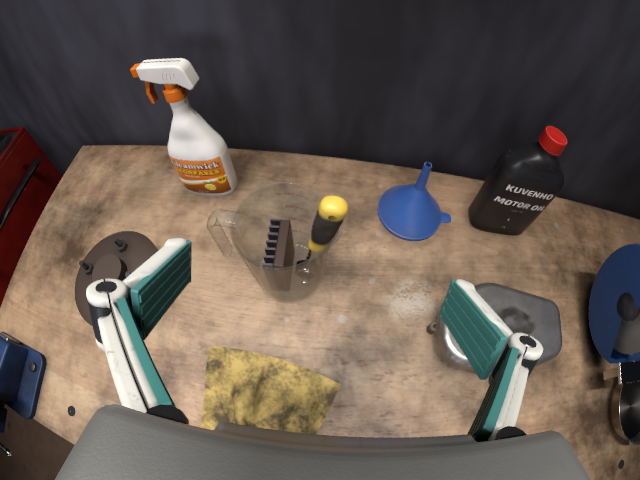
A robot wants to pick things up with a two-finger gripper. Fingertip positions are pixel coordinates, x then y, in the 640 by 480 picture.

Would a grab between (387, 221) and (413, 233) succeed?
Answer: No

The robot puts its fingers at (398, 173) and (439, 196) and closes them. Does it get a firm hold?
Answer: Yes

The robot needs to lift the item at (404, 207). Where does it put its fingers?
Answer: [[393, 172], [448, 195]]

